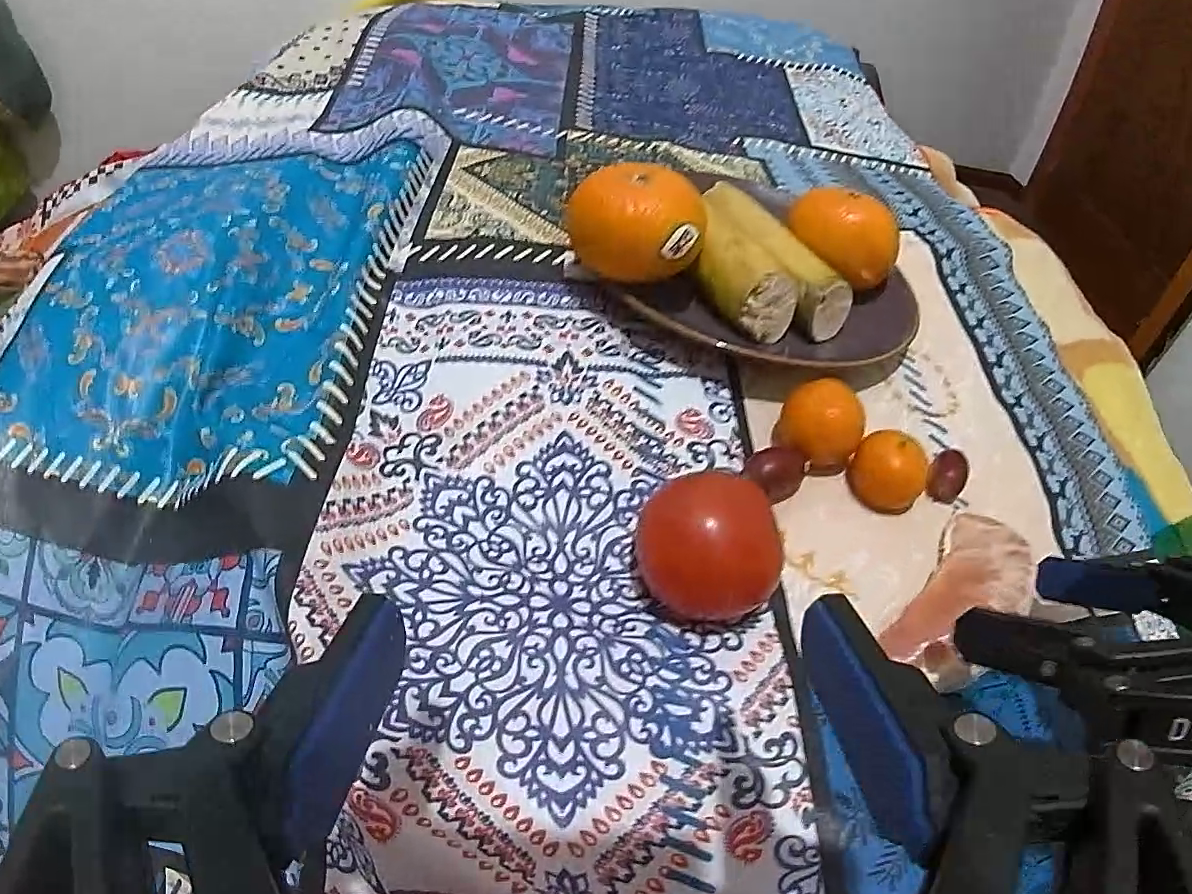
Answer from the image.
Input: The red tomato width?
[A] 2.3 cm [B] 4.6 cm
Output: B
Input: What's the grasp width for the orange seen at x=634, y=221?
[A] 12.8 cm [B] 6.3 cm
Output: B
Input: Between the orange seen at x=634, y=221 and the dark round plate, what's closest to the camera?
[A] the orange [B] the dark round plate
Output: A
